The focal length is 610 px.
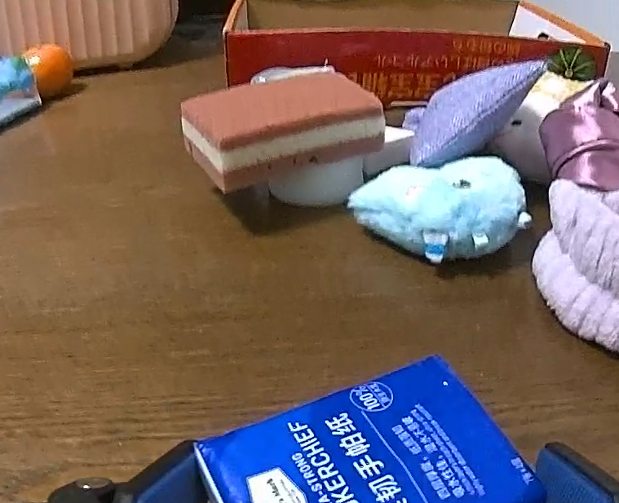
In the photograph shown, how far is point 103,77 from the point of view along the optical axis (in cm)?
62.9

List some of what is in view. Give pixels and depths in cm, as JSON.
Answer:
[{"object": "red cardboard box", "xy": [413, 44], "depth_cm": 46.7}, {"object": "table", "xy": [54, 280], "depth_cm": 30.3}, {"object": "blue handkerchief pack", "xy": [372, 484], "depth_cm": 12.9}]

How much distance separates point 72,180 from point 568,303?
0.33 m

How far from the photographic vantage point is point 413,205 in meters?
0.29

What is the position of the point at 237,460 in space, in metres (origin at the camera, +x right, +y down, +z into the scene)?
(-0.017, 0.048, 0.134)

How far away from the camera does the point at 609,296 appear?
236 mm

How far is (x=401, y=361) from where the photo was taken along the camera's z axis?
0.25 meters

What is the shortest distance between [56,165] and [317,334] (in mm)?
276

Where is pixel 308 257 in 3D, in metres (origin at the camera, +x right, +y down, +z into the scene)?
(0.000, 0.003, 0.313)

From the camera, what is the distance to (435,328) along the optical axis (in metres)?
0.26

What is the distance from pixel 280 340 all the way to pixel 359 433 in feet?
0.40

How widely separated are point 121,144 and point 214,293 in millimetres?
221

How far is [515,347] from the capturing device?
0.821 feet

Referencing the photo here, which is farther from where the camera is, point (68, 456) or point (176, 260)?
point (176, 260)

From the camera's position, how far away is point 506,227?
0.953 feet

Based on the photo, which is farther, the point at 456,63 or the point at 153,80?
the point at 153,80

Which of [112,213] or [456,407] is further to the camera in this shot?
[112,213]

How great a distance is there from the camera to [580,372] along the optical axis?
0.24 m
